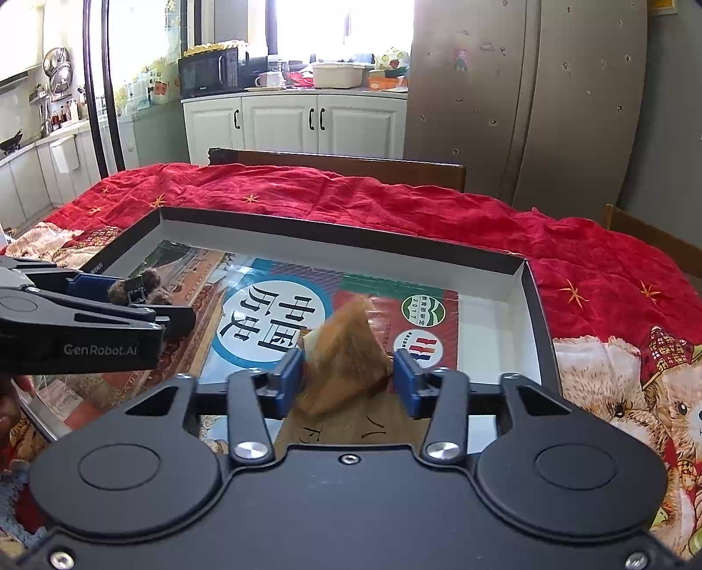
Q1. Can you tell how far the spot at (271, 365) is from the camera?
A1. It's 0.180 m away.

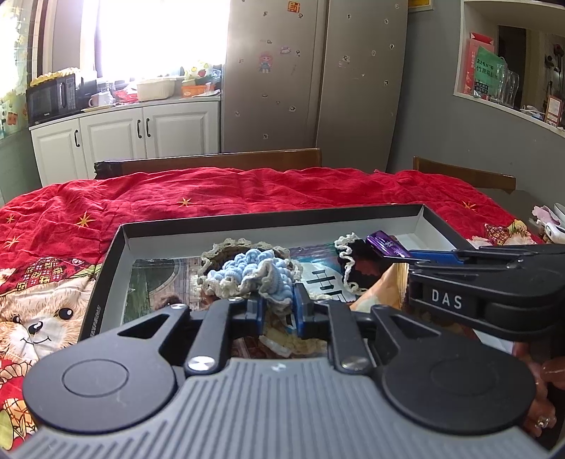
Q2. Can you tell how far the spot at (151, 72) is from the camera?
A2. It's 1.467 m away.

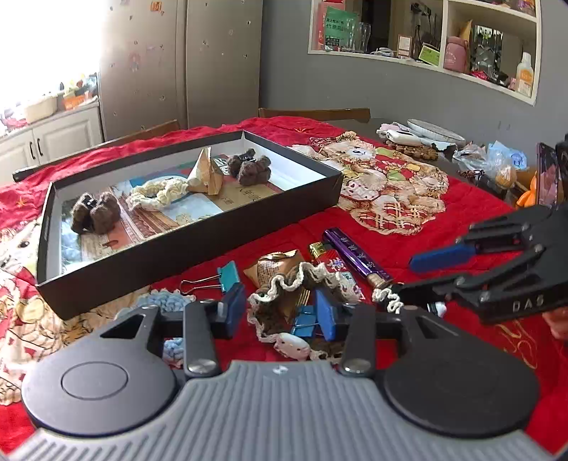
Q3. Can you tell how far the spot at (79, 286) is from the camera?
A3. It's 0.150 m away.

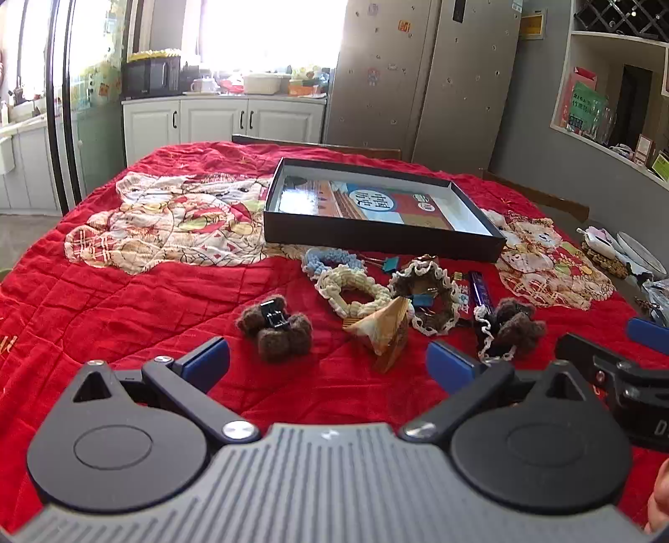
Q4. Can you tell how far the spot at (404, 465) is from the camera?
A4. It's 0.049 m away.

